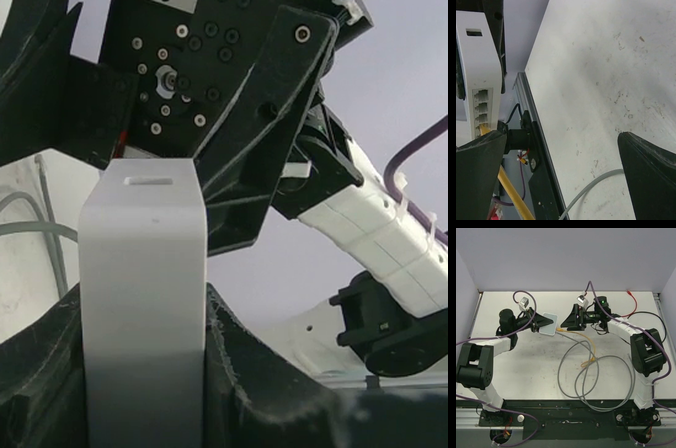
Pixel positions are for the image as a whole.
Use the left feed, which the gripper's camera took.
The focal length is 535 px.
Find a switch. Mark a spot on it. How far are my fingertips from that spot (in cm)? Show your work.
Where the fingertips would meet: pixel (148, 290), depth ≈ 14.9 cm
Switch: pixel (142, 297), depth ≈ 9.4 cm
Forward = object depth − fingertip depth = 9.4 − 14.9 = -5.5 cm
Right of the fingertips ≈ 0.1 cm
Down from the fingertips ≈ -0.5 cm
Total distance = √(forward² + right² + down²) = √((-5.5)² + 0.1² + (-0.5)²) = 5.5 cm
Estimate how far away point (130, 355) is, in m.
0.097
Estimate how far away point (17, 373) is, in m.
0.081
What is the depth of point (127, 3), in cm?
25.0
